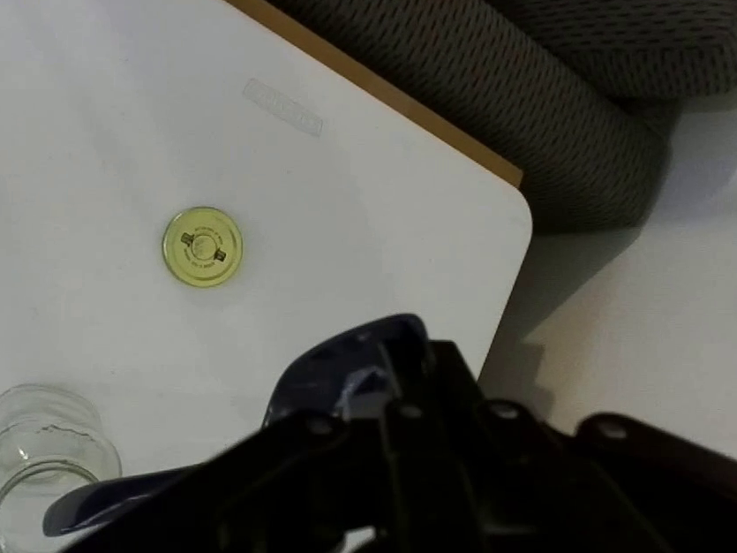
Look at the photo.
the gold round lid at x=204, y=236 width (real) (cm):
6.6
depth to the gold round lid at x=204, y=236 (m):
0.534
